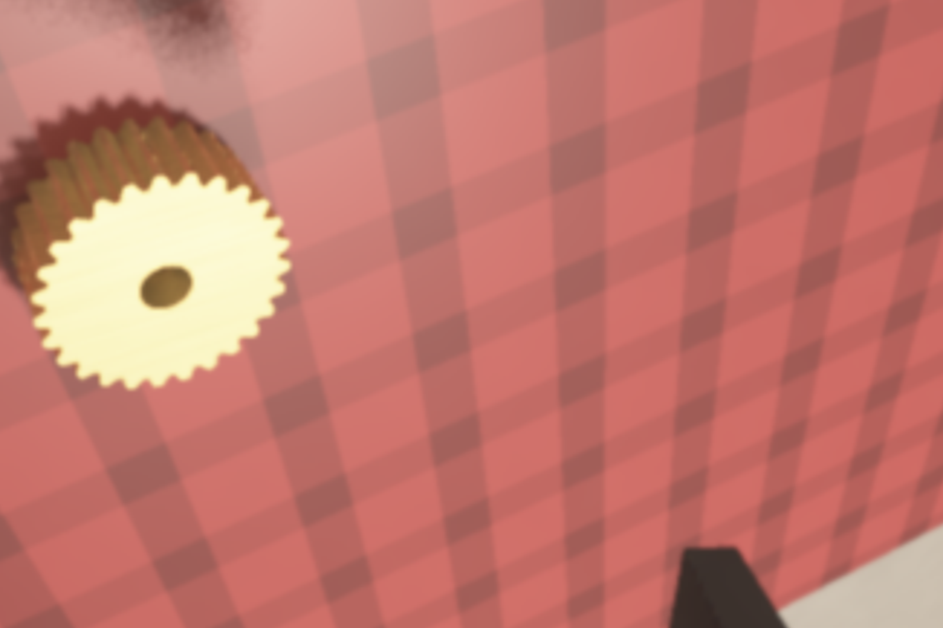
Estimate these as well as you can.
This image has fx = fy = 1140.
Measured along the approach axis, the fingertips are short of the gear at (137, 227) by 6.3 centimetres.
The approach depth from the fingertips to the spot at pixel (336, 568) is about 12.3 centimetres.
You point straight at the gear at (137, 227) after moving 2.5 centimetres left and 2.1 centimetres up.
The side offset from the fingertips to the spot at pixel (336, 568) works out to 1.0 centimetres right.
